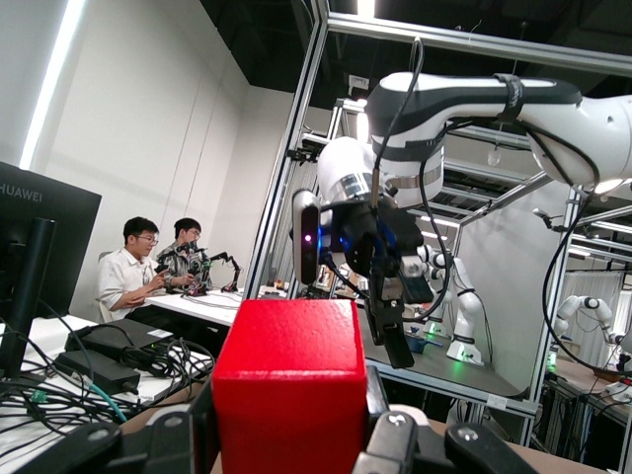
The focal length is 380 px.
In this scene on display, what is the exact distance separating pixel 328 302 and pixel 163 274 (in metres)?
2.625

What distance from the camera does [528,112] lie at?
502 mm

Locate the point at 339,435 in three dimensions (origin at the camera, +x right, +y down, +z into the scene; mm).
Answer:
(7, 66, 128)

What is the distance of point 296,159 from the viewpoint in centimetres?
120.6

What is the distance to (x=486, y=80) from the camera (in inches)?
18.77

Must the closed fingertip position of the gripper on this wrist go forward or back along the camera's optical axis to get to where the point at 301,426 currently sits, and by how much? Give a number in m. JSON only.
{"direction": "back", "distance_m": 0.037}

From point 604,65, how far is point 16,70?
2.938 metres

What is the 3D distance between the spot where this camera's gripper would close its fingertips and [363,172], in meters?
0.381

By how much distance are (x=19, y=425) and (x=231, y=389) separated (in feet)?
2.349

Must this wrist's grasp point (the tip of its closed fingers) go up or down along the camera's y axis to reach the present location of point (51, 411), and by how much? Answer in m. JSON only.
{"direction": "down", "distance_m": 0.237}

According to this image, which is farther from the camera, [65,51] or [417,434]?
[65,51]

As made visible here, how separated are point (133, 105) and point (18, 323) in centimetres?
295.0

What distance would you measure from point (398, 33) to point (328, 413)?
4.528 feet

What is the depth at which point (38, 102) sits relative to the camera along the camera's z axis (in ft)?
7.909

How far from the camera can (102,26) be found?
106.99 inches

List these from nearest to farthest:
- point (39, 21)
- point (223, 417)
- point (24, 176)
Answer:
1. point (223, 417)
2. point (24, 176)
3. point (39, 21)

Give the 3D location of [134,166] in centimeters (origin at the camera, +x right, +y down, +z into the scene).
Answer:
(-161.2, -65.5, 333.0)

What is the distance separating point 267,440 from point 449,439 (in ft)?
0.199

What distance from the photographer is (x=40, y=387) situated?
2.162ft

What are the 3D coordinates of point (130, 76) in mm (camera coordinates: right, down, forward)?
(-1526, -1336, 3076)

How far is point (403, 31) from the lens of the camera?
4.120ft

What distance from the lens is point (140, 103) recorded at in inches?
127.87

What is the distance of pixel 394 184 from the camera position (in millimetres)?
532

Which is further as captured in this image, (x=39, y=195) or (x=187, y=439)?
(x=39, y=195)

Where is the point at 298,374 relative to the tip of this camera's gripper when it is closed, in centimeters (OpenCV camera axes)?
(0.4, -1.9, -4.0)

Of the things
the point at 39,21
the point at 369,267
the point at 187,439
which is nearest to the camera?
the point at 187,439

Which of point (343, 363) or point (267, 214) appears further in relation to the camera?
point (267, 214)
